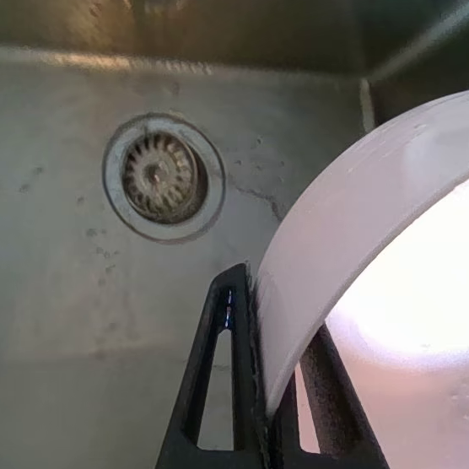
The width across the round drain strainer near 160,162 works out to 116 mm.
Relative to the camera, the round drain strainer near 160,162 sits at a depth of 514 mm.
